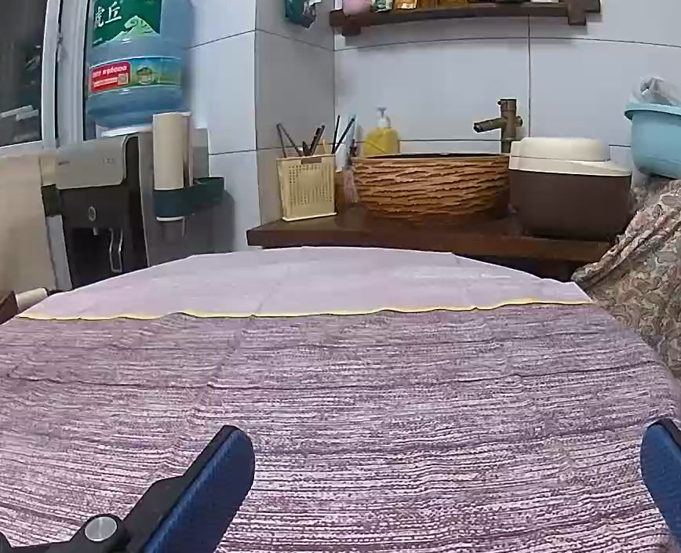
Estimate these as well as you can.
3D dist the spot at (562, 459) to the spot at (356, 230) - 79.3 cm.
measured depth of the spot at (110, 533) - 7.2 cm.
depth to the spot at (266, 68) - 111.9 cm.
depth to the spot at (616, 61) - 103.8 cm.
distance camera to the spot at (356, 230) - 101.3 cm.
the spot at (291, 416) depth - 33.7 cm.
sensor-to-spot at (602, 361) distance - 37.0 cm.
